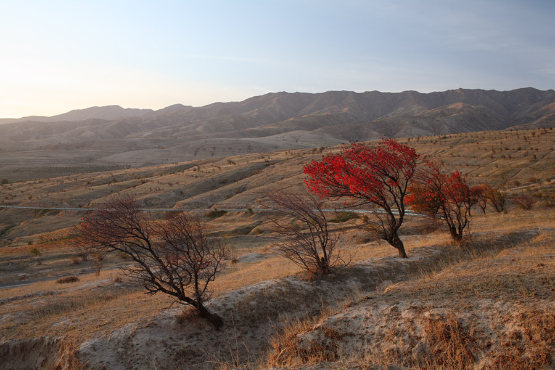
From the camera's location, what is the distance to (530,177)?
39.5 meters

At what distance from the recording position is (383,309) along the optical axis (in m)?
7.45

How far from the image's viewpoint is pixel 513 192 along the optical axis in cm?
3594

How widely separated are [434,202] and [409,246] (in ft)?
24.9

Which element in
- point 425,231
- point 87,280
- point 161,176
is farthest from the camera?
point 161,176

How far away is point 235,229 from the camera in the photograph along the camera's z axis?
35.8m

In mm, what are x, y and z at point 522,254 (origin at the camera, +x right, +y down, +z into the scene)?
(8369, 2390, 11438)

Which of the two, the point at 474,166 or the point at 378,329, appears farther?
the point at 474,166

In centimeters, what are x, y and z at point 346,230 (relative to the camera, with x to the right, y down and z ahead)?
(621, 411, 2997)

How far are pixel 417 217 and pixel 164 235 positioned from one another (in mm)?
27645

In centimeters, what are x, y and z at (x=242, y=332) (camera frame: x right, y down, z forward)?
(-101, 426, 967)

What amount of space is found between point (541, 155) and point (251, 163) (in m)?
46.0

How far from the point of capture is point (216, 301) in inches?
424

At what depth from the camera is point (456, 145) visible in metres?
57.2

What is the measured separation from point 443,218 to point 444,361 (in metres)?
13.7

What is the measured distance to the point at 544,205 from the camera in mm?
29469

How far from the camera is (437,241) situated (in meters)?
18.2

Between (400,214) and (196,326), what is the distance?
959 centimetres

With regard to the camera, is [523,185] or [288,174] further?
[288,174]

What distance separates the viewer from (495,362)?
5.14 metres

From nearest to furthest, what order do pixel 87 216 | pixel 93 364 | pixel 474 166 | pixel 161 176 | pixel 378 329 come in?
pixel 378 329
pixel 93 364
pixel 87 216
pixel 474 166
pixel 161 176

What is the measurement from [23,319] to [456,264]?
614 inches

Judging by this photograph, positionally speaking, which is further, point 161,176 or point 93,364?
point 161,176
